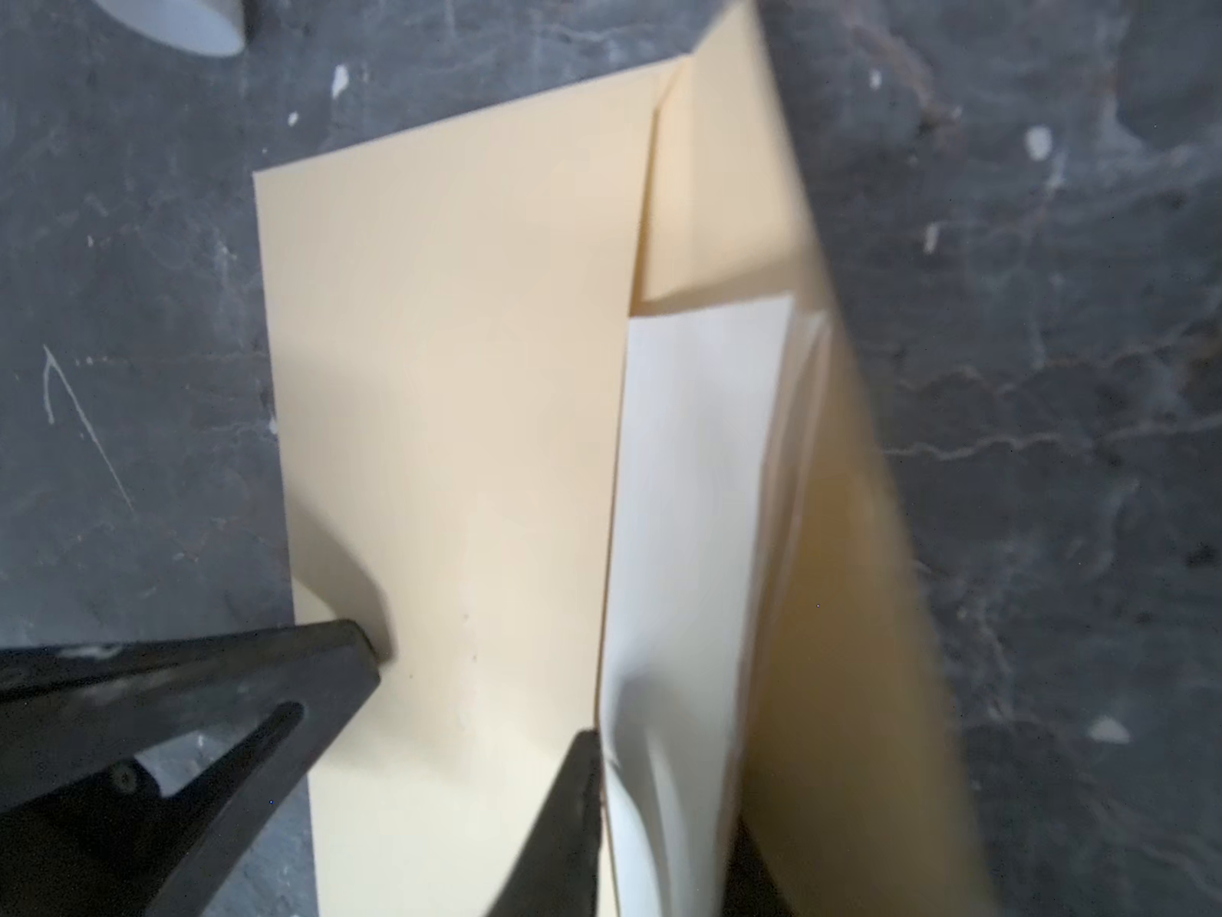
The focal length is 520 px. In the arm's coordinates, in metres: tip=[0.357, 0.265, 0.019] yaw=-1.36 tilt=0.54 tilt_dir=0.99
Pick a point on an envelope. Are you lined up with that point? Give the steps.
Envelope: pixel (594, 516)
Spot straight below the gripper: (635, 755)
Gap right in the image ≈ -0.011 m
Gap up in the image ≈ 0.040 m
Image right, in the arm's axes = (cos(yaw), sin(yaw)) = (cos(-1.36), sin(-1.36)) = (0.209, -0.978)
Image up, in the arm's axes = (-sin(yaw), cos(yaw)) = (0.978, 0.209)
Move = gap right × image right + gap up × image up = -0.011 × (0.209, -0.978) + 0.040 × (0.978, 0.209) = (0.037, 0.019) m
New position = tip + move = (0.357, 0.265) + (0.037, 0.019) = (0.394, 0.284) m
Length of the move = √(0.037² + 0.019²) = 0.042 m
Lined up (within 0.02 m)? 0.042 ≥ 0.02, so no
